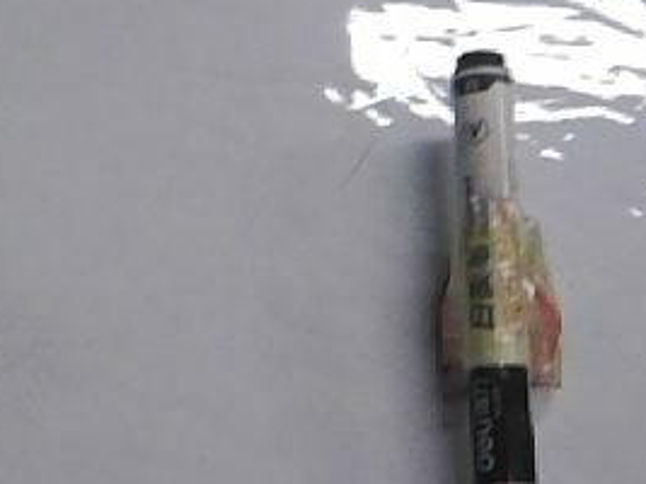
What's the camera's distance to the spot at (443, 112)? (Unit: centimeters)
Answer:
approx. 32.4 centimeters
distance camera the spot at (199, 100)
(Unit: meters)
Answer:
approx. 0.321 meters
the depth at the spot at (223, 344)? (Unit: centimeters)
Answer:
approx. 30.0 centimeters
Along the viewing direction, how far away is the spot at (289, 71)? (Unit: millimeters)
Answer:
approx. 325 millimeters
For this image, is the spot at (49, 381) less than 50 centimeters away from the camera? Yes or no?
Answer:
yes
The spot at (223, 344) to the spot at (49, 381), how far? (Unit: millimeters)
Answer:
approx. 44 millimeters
